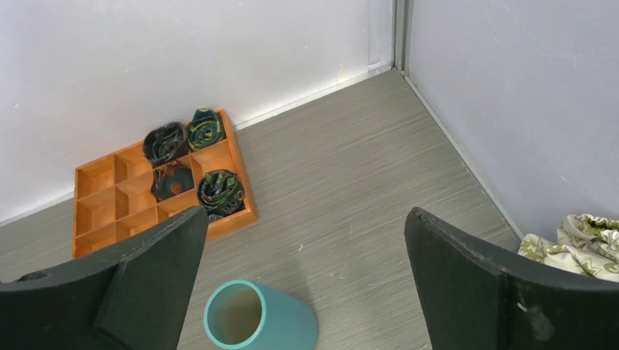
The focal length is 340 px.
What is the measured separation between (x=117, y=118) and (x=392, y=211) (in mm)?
557

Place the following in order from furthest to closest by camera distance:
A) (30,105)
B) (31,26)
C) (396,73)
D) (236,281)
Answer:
(396,73) > (30,105) > (31,26) > (236,281)

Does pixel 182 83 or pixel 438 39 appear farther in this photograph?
pixel 182 83

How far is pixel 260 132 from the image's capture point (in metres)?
0.75

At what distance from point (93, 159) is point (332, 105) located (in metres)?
0.53

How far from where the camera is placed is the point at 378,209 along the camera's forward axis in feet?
2.01

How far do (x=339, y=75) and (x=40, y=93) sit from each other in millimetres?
565

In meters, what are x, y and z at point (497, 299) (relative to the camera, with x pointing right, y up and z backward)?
(0.042, -0.028, -0.077)

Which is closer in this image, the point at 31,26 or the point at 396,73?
the point at 31,26

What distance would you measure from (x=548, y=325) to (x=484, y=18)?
50.8 cm

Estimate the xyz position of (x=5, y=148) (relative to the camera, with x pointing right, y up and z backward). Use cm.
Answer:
(-57.1, 4.9, -64.0)

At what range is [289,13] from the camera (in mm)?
608

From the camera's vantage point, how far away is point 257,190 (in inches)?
26.70

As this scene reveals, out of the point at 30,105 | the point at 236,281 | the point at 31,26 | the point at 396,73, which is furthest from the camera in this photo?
the point at 396,73

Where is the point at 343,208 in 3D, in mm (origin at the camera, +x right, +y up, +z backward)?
(62, -60, -625)

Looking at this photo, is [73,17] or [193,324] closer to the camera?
[73,17]

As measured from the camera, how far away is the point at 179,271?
0.12m

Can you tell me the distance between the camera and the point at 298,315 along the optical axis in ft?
1.47

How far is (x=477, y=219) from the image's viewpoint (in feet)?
1.87

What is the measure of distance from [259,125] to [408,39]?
1.191 ft

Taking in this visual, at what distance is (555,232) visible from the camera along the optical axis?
0.48m

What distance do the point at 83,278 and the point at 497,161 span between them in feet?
2.00

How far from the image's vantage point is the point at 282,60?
68.8cm
